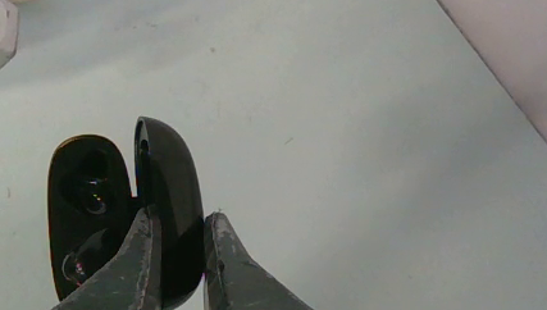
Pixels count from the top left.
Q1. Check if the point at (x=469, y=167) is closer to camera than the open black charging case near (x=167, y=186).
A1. No.

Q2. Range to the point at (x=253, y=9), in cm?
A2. 51.9

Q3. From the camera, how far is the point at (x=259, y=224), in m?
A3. 0.453

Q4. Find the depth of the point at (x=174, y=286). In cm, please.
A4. 13.4

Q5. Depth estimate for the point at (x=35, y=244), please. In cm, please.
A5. 38.4

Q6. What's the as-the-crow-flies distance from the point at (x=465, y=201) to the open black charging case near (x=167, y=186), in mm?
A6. 438

